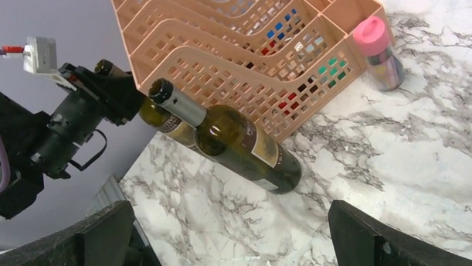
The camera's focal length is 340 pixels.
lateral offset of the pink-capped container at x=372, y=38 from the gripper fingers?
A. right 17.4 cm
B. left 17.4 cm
A. right 17.4 cm

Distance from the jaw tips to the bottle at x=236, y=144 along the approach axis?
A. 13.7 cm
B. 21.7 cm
B. 21.7 cm

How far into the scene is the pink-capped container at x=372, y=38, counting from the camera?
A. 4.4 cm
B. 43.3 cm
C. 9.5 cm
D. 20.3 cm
B. 43.3 cm

